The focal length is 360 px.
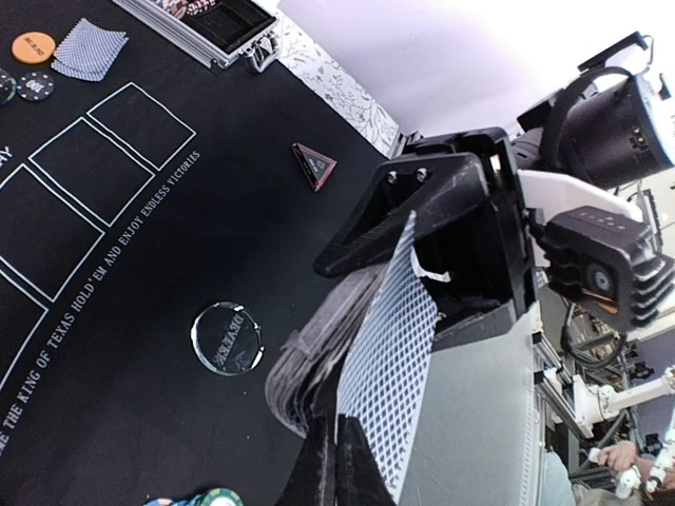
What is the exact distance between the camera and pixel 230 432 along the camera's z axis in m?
0.244

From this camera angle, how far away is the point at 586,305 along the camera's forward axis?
114 millimetres

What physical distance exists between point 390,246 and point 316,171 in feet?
1.063

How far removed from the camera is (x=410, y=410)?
0.401 ft

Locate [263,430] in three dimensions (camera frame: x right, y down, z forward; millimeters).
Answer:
(-58, 147, 263)

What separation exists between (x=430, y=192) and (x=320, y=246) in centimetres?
26.9

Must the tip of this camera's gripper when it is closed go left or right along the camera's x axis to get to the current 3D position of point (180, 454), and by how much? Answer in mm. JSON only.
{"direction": "left", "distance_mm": 110}

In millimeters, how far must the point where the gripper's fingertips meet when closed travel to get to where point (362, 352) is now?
27

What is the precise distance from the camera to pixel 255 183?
0.374 m

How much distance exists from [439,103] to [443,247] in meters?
0.619

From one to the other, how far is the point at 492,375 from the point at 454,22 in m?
0.659

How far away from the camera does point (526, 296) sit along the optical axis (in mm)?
175

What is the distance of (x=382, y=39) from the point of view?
0.640m

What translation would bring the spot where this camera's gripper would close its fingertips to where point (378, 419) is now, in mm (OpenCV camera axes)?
(14, 4, 15)

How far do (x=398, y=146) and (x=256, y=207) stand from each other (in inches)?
15.50

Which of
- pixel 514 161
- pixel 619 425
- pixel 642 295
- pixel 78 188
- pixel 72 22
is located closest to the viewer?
pixel 642 295

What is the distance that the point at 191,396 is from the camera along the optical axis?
0.238 metres

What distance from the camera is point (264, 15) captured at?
0.502 meters

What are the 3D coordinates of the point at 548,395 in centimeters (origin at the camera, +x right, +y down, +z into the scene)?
(49.1, 33.7, 67.8)

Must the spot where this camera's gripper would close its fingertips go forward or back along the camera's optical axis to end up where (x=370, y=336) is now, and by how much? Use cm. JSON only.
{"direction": "forward", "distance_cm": 2.3}

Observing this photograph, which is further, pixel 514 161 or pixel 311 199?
pixel 311 199

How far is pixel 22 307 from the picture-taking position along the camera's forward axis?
178 mm

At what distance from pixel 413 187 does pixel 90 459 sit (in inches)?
10.03

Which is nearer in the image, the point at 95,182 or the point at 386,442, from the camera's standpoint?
the point at 386,442

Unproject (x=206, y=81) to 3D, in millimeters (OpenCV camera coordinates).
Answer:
(-156, -202, 386)

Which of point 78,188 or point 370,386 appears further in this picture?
point 78,188

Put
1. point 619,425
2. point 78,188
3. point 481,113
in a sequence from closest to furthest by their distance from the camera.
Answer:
point 78,188
point 481,113
point 619,425
